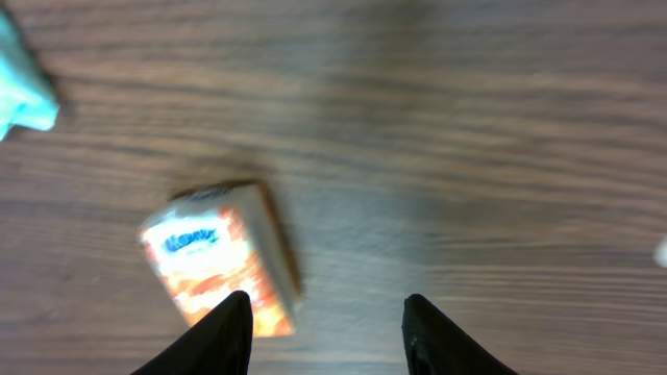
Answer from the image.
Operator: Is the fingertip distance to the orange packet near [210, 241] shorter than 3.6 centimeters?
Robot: No.
